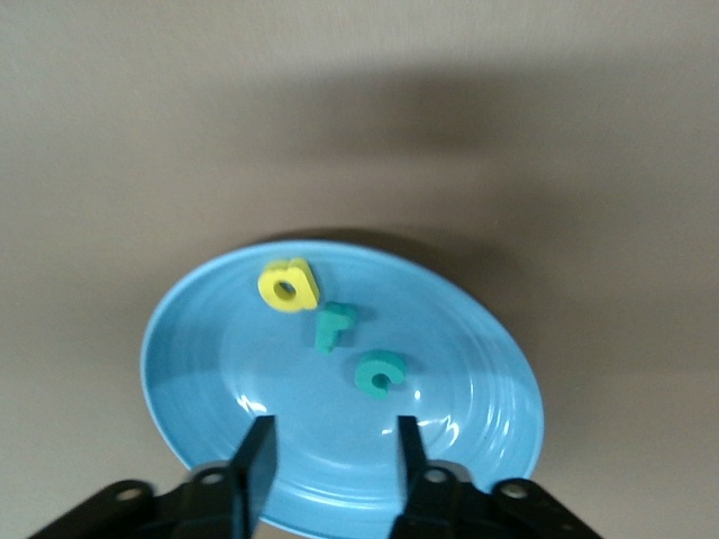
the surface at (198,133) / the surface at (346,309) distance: 10.0 cm
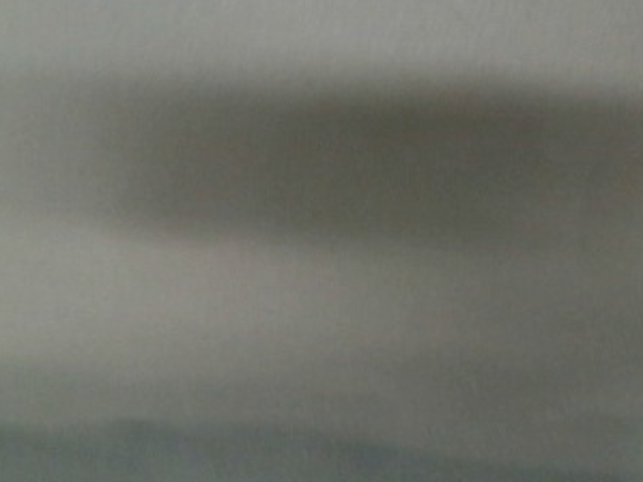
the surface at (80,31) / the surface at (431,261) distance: 8.4 cm
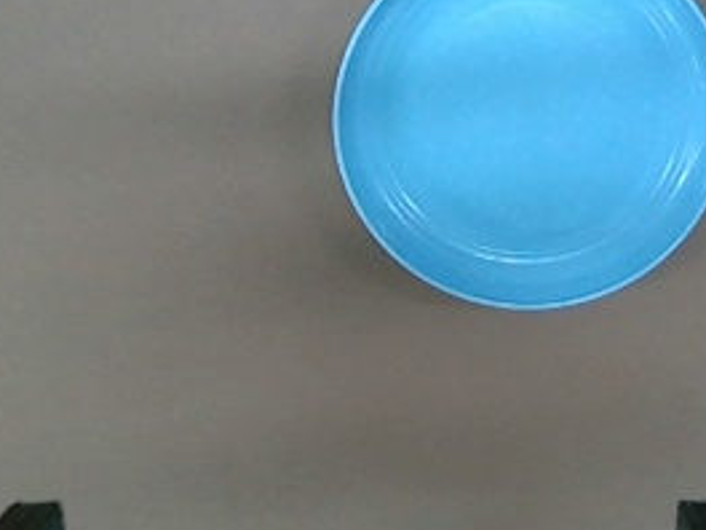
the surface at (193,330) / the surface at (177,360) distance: 2.1 cm
